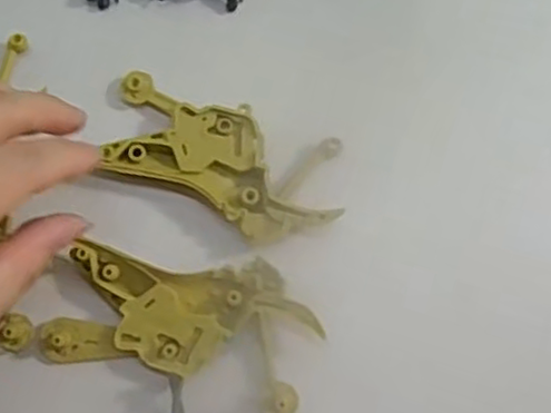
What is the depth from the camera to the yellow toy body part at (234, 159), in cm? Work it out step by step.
Edge pixels: (119, 82), (340, 213)
True size parallel to the image plane ≈ 10.3 cm
Apparent size = sqrt((340 - 119)^2 + (213 - 82)^2) = 257 px
Focal length ≈ 760 px
Distance = focal length * true size / apparent size = 760 * 10.3 / 257 = 30.5 cm
